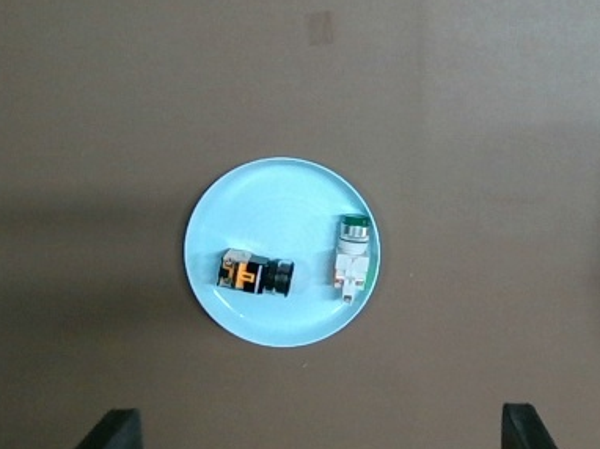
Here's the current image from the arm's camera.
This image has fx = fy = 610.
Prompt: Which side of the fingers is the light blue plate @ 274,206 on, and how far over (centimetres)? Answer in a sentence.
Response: My estimate is 7.8 cm left.

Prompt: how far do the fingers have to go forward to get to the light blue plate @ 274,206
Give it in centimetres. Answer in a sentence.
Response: That'd be 42.6 cm.

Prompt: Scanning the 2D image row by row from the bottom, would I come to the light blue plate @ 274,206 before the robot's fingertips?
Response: No.

